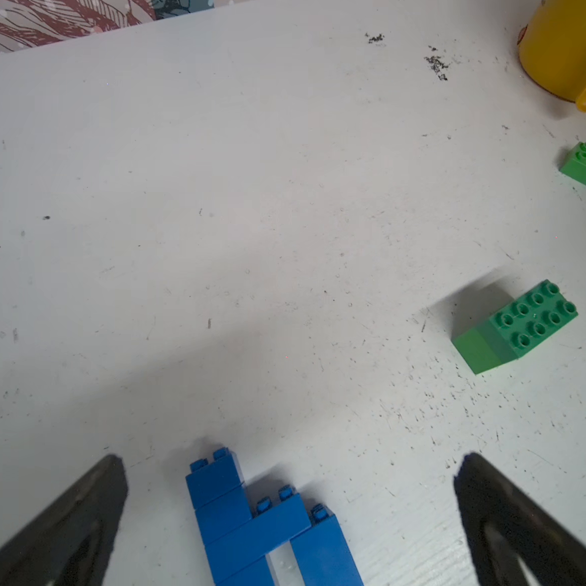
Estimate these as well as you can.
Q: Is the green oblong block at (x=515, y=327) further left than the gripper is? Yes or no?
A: No.
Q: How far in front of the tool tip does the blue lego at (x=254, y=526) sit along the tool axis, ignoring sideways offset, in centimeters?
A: About 5.9 cm.
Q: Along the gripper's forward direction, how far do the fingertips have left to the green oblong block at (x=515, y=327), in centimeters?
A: About 14.1 cm.
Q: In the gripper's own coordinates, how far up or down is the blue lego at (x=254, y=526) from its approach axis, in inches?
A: 5.3 in down.
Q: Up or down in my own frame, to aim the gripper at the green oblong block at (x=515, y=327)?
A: Down.
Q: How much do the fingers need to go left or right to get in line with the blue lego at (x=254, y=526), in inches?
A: 0.9 in to the left.
